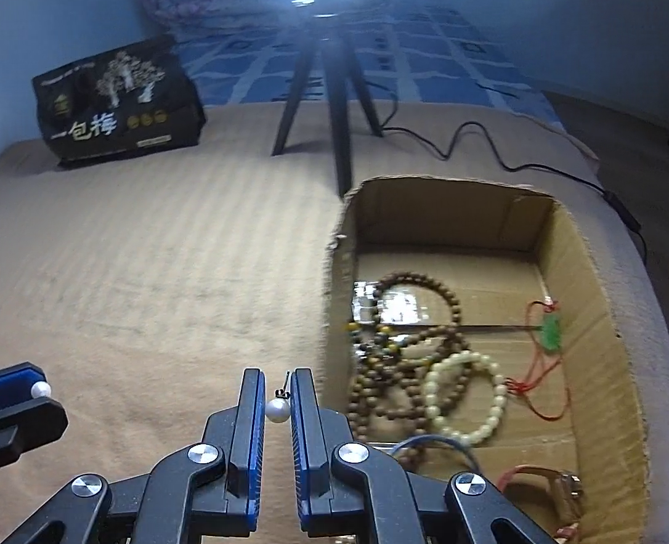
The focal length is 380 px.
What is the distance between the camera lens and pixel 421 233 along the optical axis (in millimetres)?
295

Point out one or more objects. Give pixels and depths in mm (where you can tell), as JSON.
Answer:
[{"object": "green pendant", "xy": [552, 332], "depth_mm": 242}, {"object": "reddish strap", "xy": [571, 488], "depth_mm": 150}, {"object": "brown wooden bead bracelet", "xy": [454, 304]}, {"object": "pale cream bead bracelet", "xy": [494, 397]}, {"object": "open cardboard box", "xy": [586, 269], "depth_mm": 219}]

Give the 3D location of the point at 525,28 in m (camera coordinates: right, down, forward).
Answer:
(0.842, -1.003, 1.200)

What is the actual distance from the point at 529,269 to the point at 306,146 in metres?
0.28

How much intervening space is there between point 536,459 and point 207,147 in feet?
1.54

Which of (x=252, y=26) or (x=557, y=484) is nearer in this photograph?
(x=557, y=484)

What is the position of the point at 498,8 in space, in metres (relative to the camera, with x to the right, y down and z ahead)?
(0.712, -1.058, 1.164)

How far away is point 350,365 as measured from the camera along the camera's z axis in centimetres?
22.7

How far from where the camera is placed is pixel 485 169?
1.275ft

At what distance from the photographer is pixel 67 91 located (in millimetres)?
374

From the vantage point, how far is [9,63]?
18.26 inches

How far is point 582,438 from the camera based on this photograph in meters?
0.19

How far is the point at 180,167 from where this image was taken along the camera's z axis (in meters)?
0.42

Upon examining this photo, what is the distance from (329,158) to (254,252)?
0.16 metres

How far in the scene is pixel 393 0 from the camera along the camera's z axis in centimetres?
84.5

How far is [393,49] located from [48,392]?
85.7 centimetres

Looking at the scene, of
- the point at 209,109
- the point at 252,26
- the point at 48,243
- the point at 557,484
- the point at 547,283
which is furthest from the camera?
the point at 252,26

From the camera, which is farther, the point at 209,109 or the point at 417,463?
the point at 209,109
